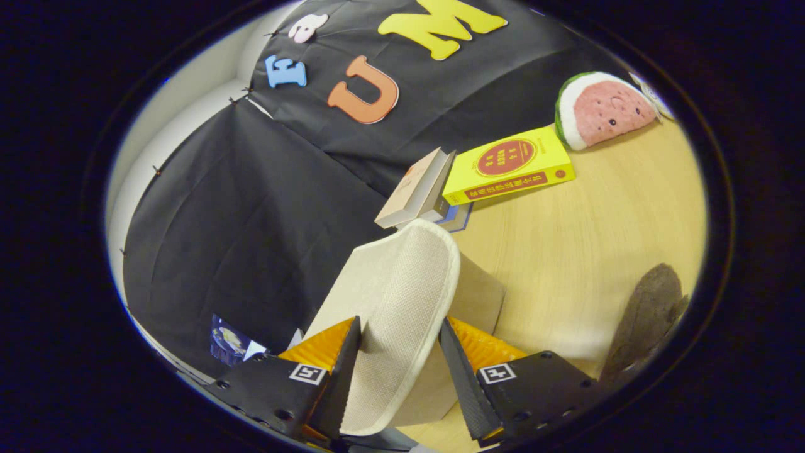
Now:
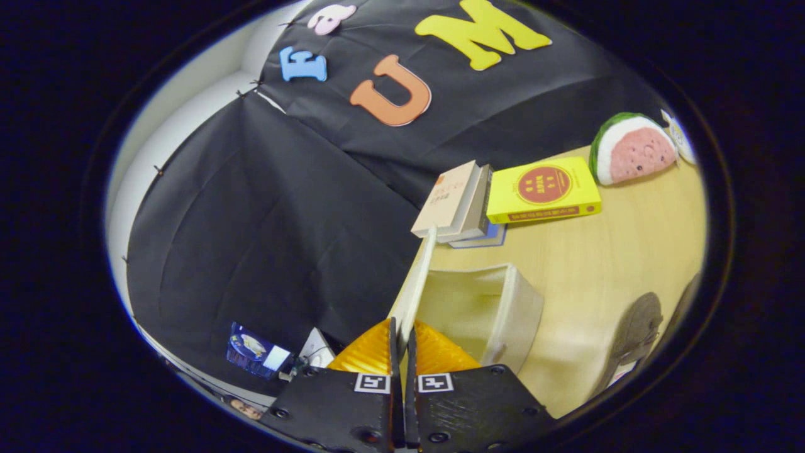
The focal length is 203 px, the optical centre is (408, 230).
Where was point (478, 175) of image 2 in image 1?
[444, 160]
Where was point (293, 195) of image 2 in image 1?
[276, 196]
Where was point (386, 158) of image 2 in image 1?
[364, 157]
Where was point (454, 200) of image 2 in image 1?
[413, 185]
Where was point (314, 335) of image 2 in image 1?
[297, 335]
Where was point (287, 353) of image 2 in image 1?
[263, 349]
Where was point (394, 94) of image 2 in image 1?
[365, 92]
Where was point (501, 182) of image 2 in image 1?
[462, 162]
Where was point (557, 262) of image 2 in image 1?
[524, 240]
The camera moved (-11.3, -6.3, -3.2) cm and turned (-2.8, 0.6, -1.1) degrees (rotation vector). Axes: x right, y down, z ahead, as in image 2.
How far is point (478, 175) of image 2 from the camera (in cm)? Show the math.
In image 1: (444, 160)
Lens distortion: too large to triangulate
Estimated depth ≈ 56.2 cm
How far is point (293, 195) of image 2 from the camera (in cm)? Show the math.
In image 1: (276, 196)
Lens distortion: too large to triangulate
Estimated depth ≈ 93.9 cm
